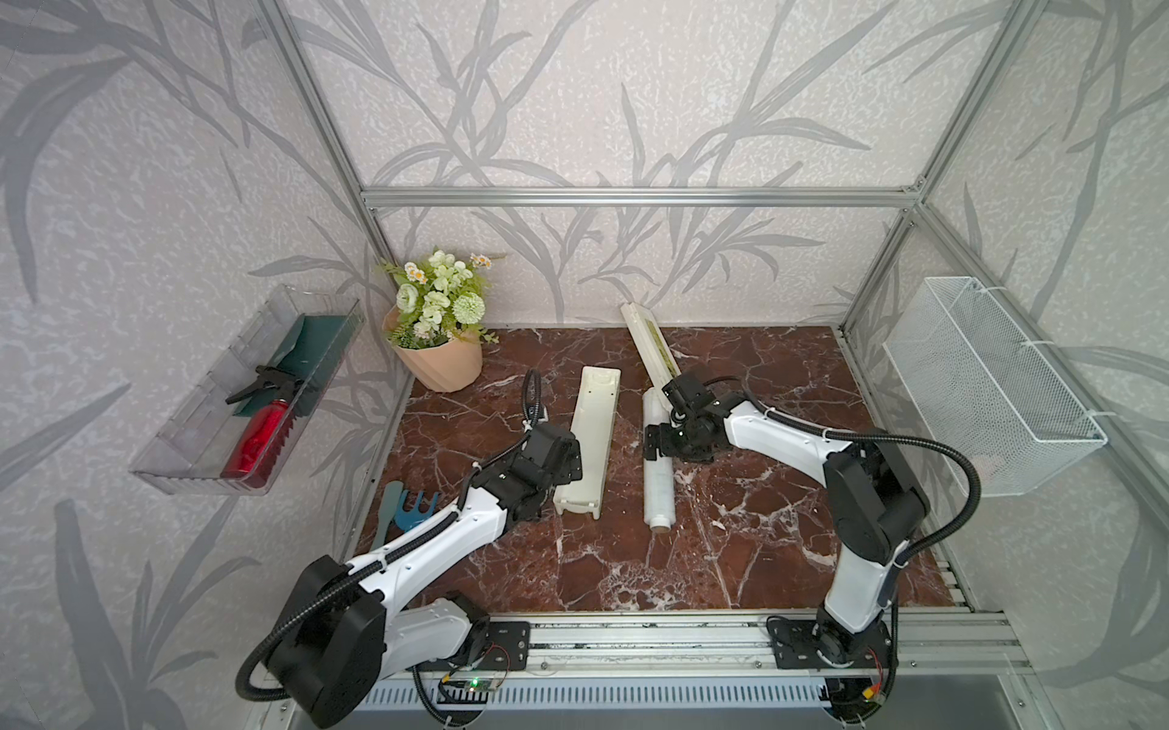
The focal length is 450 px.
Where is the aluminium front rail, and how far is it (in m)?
(955, 645), 0.770 m
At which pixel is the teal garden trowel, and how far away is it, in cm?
(394, 492), 91.6 cm
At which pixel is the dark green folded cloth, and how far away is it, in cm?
(288, 379), 67.4 cm
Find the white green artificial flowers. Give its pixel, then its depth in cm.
(441, 299), 88.5 cm
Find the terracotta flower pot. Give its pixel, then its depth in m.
(449, 367), 0.980 m
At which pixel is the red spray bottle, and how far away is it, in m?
(266, 428), 0.612 m
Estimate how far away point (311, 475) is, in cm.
84.4
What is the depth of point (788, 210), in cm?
102.2
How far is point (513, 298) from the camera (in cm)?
120.9
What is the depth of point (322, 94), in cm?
81.3
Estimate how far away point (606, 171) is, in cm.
94.0
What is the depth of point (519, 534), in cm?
87.4
